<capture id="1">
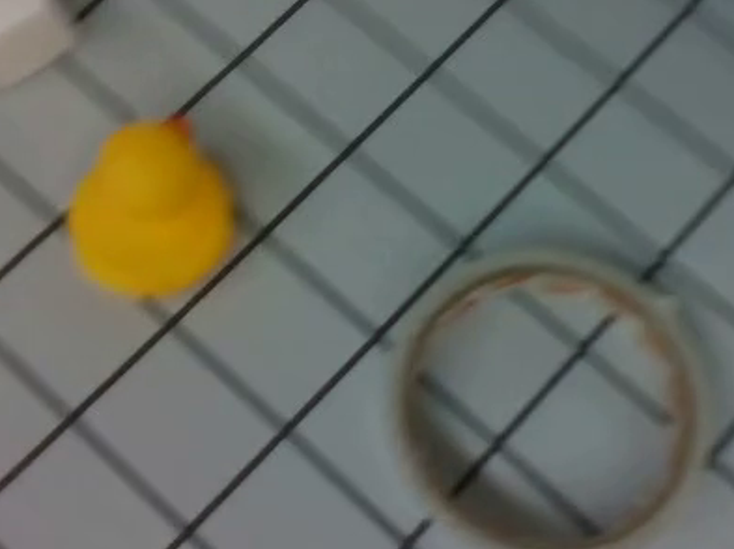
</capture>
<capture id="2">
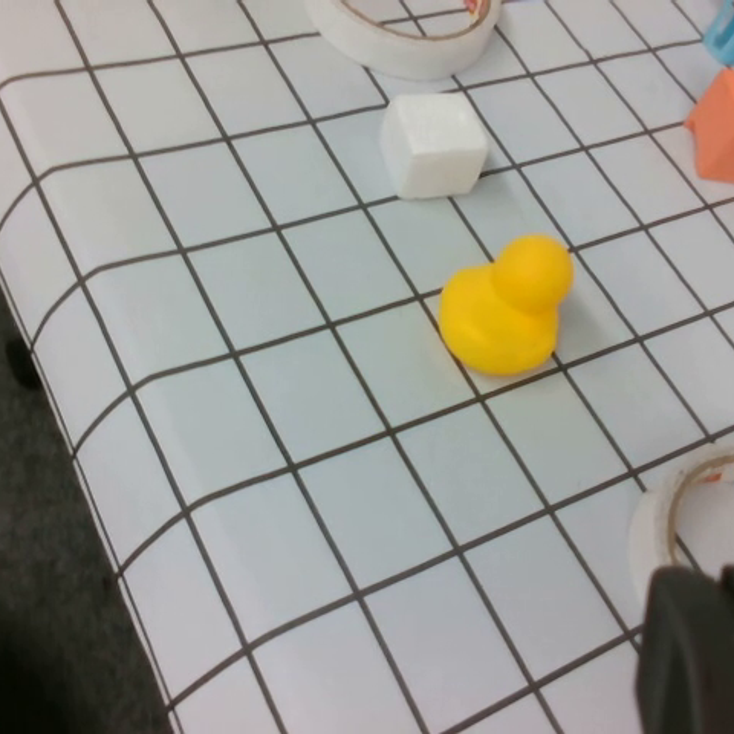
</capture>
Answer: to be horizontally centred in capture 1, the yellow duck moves right.
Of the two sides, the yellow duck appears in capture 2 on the right.
